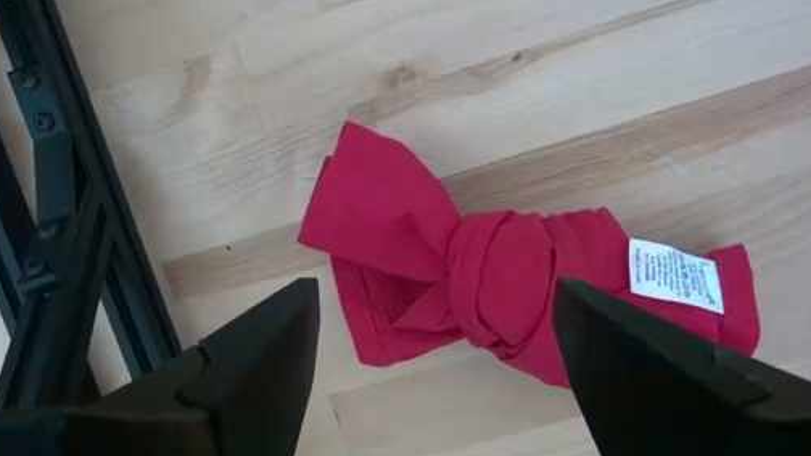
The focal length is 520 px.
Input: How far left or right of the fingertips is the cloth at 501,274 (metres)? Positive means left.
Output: -0.034
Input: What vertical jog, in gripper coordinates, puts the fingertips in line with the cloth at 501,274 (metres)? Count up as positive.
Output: -0.043
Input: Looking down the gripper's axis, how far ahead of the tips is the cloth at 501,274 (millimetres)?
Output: 100
